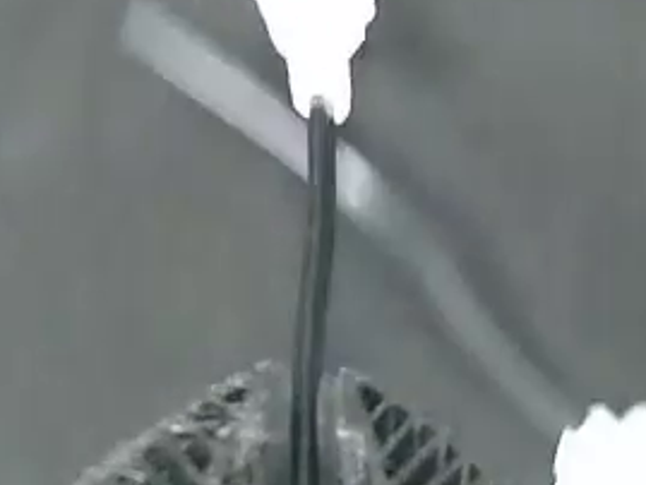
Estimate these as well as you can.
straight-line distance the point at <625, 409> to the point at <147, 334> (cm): 10.4
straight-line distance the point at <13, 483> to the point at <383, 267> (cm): 9.3
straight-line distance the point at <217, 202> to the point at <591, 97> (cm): 8.0
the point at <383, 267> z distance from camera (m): 0.228
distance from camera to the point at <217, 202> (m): 0.225
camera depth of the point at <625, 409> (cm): 23.4
